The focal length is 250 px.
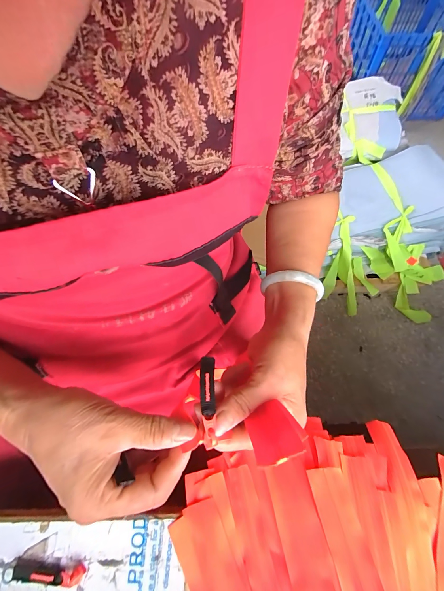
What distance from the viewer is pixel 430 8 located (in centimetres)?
159.0

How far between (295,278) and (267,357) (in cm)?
10.1

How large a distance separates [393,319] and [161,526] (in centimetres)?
118.4

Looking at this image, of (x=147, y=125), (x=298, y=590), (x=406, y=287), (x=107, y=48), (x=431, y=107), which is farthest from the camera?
(x=431, y=107)

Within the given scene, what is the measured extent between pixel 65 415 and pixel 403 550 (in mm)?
309

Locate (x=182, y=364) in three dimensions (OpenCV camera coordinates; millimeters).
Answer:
(-51, 88, 326)

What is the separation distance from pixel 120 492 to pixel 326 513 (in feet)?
0.620

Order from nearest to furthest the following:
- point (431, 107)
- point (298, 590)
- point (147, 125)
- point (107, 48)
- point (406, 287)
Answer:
point (107, 48) < point (147, 125) < point (298, 590) < point (406, 287) < point (431, 107)

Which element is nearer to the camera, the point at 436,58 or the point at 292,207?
the point at 292,207

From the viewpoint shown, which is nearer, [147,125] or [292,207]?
[147,125]

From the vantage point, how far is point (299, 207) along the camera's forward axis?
308mm

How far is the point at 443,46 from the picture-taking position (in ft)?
4.172

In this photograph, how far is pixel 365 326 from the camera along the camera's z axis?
1113 millimetres

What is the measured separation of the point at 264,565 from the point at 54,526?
0.207 metres

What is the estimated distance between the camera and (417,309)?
1105 mm

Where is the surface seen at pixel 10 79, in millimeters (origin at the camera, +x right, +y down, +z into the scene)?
(-109, -111, 130)

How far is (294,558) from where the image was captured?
0.704ft

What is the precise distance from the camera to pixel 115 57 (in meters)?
0.135

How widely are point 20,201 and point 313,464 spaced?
333mm

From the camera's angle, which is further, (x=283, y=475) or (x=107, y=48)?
(x=283, y=475)

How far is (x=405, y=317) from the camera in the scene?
1.105 metres

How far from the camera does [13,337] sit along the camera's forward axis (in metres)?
0.246

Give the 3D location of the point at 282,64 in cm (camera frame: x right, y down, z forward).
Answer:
(3.8, -14.4, 15.8)
